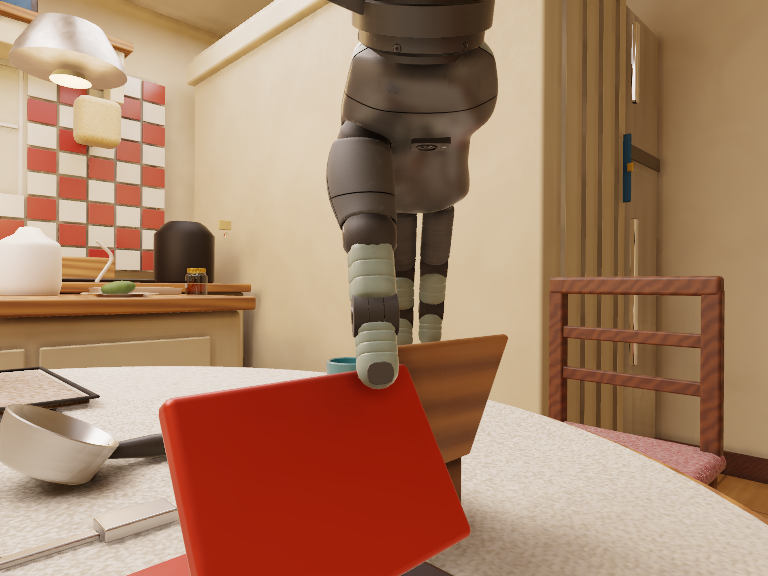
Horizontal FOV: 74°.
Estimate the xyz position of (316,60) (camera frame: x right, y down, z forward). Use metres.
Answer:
(-0.373, -1.259, 2.840)

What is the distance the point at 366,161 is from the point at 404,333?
0.15 m

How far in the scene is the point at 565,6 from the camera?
1.96 m

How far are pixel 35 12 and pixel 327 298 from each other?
249.9 centimetres

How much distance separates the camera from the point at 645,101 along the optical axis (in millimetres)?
2671

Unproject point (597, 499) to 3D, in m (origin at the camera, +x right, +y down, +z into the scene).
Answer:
(0.175, 0.174, 0.421)

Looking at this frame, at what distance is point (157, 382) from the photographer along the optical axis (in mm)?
916

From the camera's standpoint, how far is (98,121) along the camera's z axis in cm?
328.5

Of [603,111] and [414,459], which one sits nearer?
[414,459]

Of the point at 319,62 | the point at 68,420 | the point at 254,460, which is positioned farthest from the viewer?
the point at 319,62

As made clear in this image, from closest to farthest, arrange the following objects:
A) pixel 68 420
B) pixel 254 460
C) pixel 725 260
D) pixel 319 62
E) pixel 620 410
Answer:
pixel 254 460
pixel 68 420
pixel 620 410
pixel 725 260
pixel 319 62

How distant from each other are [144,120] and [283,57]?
1432 millimetres

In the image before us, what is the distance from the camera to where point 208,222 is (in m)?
3.76

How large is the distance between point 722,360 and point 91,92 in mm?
4021

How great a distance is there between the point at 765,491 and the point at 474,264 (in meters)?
1.72

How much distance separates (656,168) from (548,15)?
1261mm

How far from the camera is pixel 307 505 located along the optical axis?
7.81 inches

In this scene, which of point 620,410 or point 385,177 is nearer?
point 385,177

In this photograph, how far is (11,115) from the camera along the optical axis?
10.801 ft

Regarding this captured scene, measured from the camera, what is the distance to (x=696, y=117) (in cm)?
266.8

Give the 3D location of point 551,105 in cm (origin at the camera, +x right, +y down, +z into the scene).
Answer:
(62.6, -68.2, 191.8)

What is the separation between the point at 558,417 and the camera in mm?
1520

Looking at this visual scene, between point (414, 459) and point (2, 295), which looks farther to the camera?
point (2, 295)
